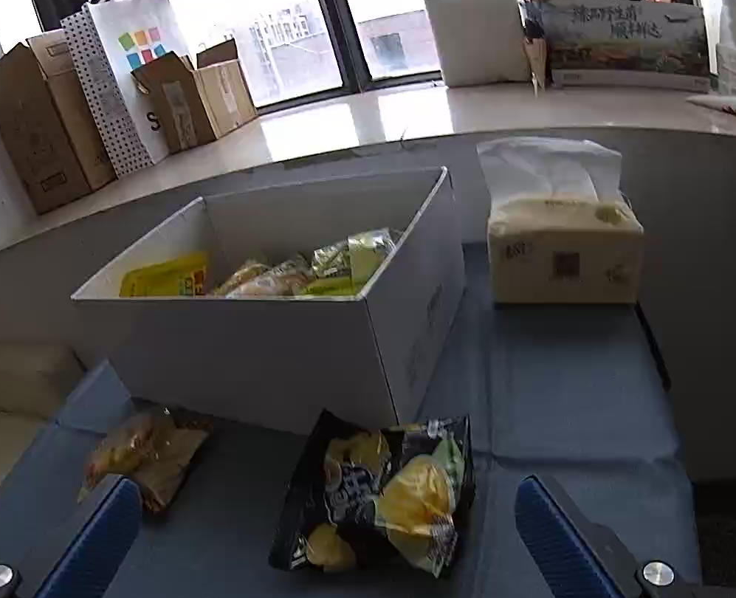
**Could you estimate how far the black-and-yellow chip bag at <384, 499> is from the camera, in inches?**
8.5 inches

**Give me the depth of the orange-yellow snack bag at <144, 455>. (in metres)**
0.289 metres

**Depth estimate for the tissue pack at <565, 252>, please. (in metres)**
0.352 metres

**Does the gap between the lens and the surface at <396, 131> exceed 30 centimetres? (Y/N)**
Y

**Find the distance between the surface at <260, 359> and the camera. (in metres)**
0.282 metres

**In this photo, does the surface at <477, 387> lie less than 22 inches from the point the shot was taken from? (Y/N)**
Y

